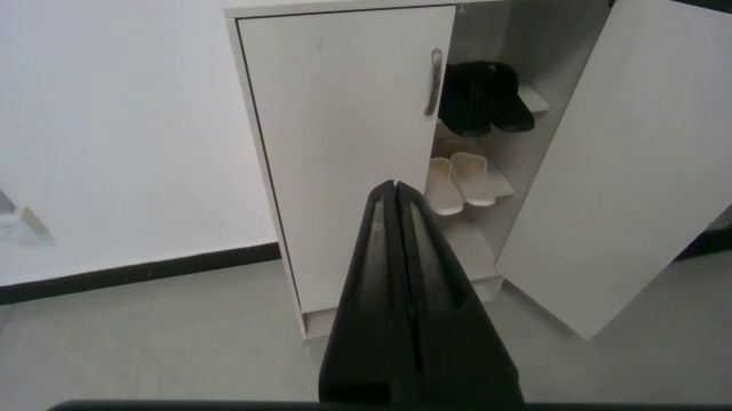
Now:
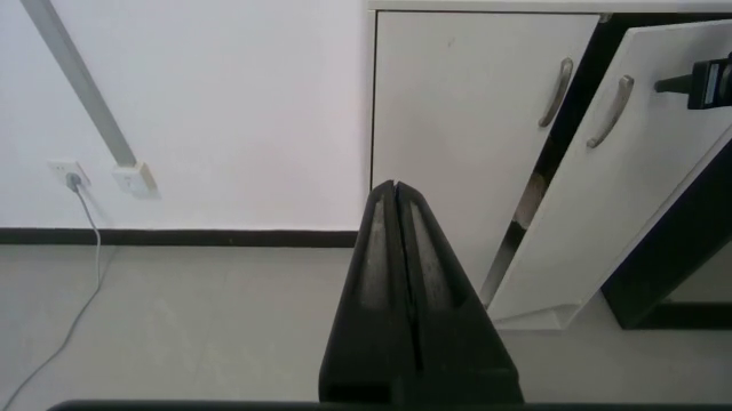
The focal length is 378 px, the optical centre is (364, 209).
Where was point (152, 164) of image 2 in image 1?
[35, 207]
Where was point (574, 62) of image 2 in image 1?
[443, 51]
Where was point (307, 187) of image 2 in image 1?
[221, 205]
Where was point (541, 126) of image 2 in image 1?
[427, 115]
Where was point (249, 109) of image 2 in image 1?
[140, 132]
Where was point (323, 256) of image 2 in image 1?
[252, 272]
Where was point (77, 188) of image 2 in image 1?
out of view
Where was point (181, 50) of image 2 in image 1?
[43, 77]
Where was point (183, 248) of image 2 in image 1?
[95, 291]
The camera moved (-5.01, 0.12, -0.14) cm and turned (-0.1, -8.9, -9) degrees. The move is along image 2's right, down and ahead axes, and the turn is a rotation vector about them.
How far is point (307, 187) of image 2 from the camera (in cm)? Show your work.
In image 1: (221, 205)
Lens distortion: small
Without the rotation = (221, 205) rotated by (0.1, 8.9, 9) degrees = (287, 188)
Parallax in x = 287 - 307 = -20 px
Pixels from centre = 287 - 364 = -77 px
Depth = (focal length · move right - pixels from centre · move ahead) / parallax = (378 · (-5.01) - (-77) · (-0.14)) / (-20) = (-1893.78 - 10.78) / (-20) = -1904.56 / (-20) = 95.2 cm
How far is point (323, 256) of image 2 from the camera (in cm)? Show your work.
In image 1: (252, 272)
Lens distortion: small
Without the rotation = (252, 272) rotated by (0.1, 8.9, 9) degrees = (305, 256)
Parallax in x = 305 - 323 = -18 px
Pixels from centre = 305 - 364 = -59 px
Depth = (focal length · move right - pixels from centre · move ahead) / parallax = (378 · (-5.01) - (-59) · (-0.14)) / (-18) = (-1893.78 - 8.26) / (-18) = -1902.04 / (-18) = 105.7 cm
